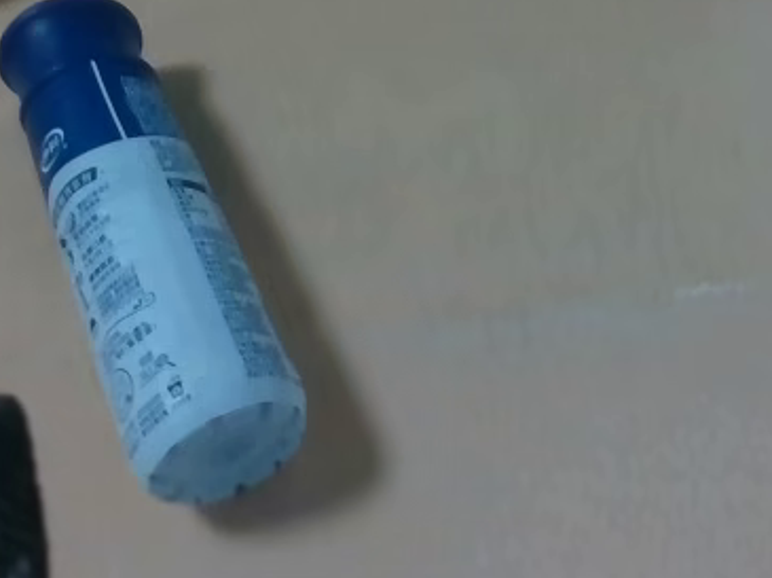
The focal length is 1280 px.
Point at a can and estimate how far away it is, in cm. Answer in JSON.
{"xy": [201, 384], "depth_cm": 34.5}
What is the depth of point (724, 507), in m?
0.36
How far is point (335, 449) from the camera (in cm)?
37.9
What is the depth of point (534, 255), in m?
0.42
